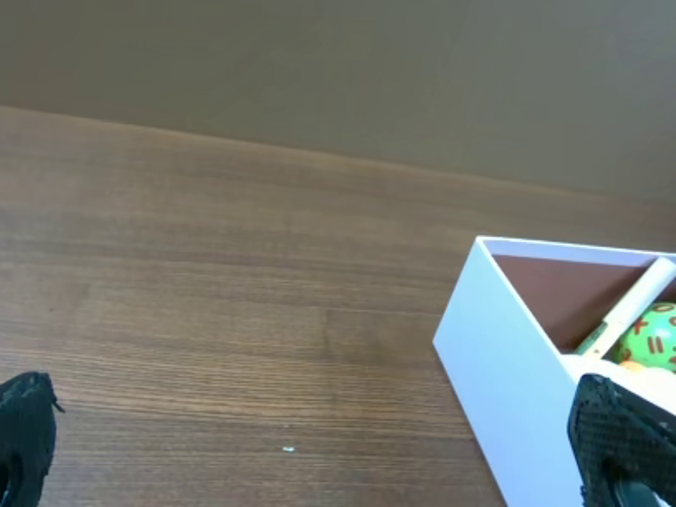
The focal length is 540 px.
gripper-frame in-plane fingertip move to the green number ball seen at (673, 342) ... right by 22.9 centimeters, then down by 15.5 centimeters
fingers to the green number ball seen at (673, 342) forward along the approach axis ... 20.0 centimeters
